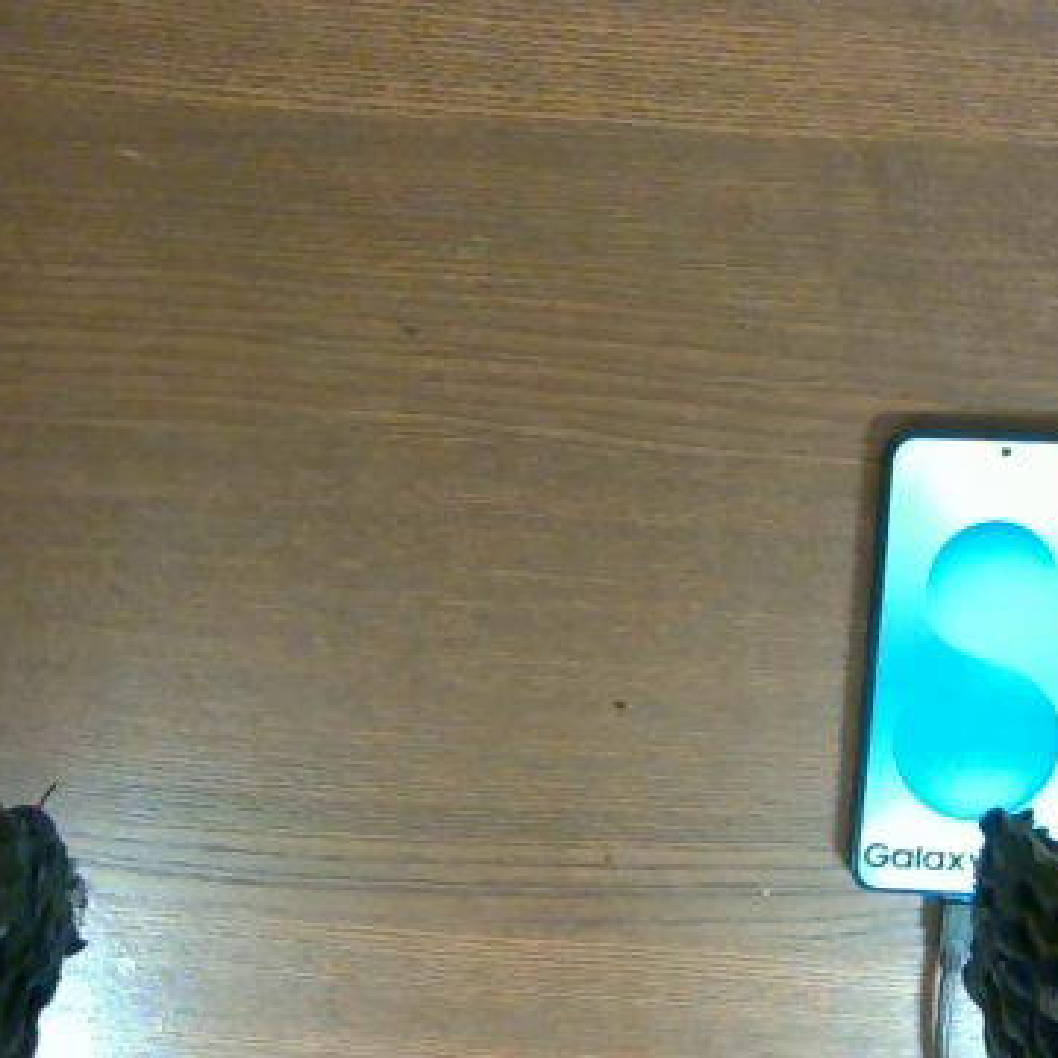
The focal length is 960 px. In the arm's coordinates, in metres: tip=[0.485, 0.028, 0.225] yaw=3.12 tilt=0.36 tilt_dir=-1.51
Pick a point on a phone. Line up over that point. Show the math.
Phone: at (997, 518)
Spot straight below the gripper: (558, 565)
Offset right in the image ≈ 0.144 m
Offset up in the image ≈ 0.019 m
Image right, in the arm's axes = (cos(yaw), sin(yaw)) = (cos(3.12), sin(3.12)) = (-1.000, 0.022)
Image up, in the arm's axes = (-sin(yaw), cos(yaw)) = (-0.022, -1.000)
Move = offset right * image right + offset up * image up = 0.144 * (-1.000, 0.022) + 0.019 * (-0.022, -1.000) = (-0.144, -0.016) m
Target = tip + move = (0.485, 0.028) + (-0.144, -0.016) = (0.341, 0.012) m
Length of the move = sqrt((-0.144)^2 + (-0.016)^2) = 0.145 m
Already lined up (within 0.02 m)? 0.145 >= 0.02, so no
